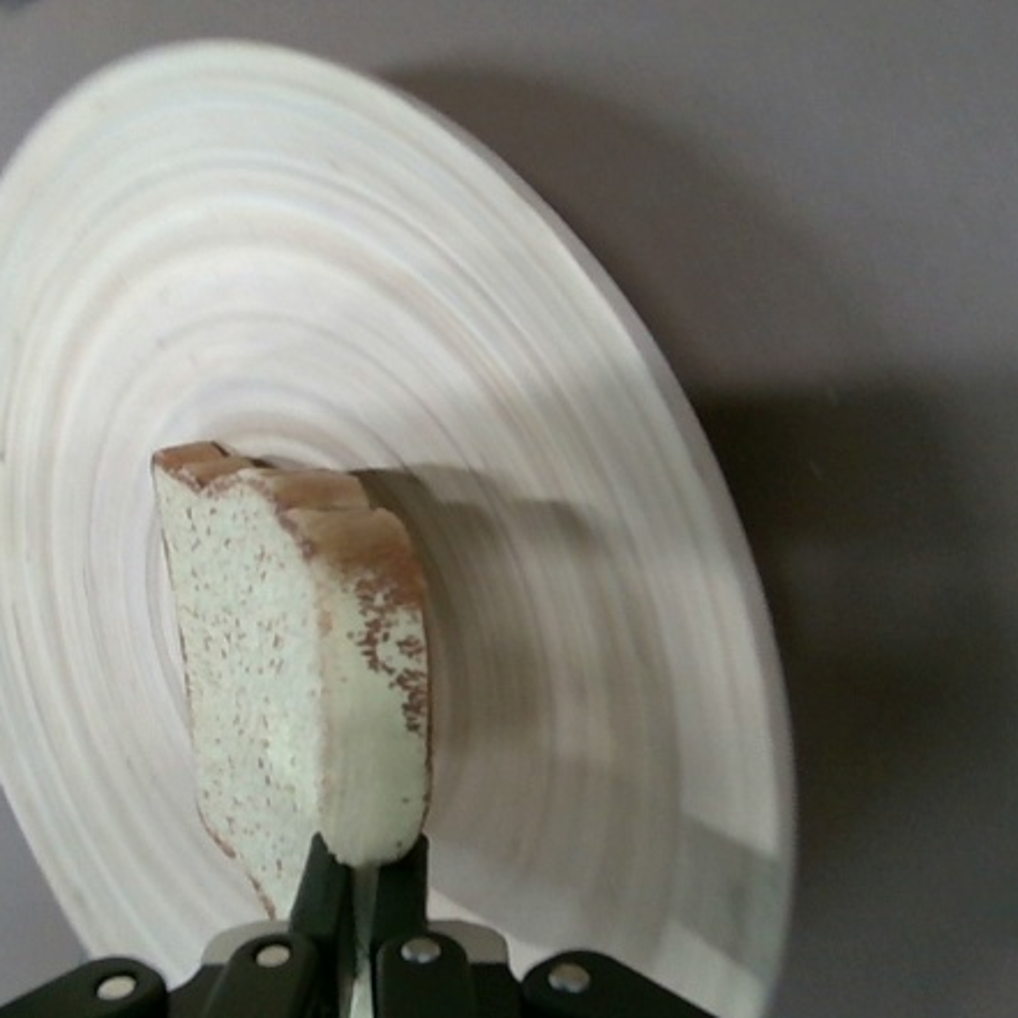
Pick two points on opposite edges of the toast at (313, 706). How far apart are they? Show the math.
Actual size ≈ 7.1 cm
Edges: (280, 469), (335, 858)
Size in pixels = √((335 - 280)² + (858 - 469)²) = 393 px
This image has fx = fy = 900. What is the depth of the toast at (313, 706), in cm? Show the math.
Distance from the camera = focal length · actual size / size in pixels = 900 · 7.1 / 393 = 16.3 cm
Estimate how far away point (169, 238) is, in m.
0.228
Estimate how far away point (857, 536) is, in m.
0.167
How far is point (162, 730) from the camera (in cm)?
29.6
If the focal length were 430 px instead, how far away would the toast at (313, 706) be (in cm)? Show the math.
Distance from the camera = focal length · actual size / size in pixels = 430 · 7.1 / 393 = 7.8 cm
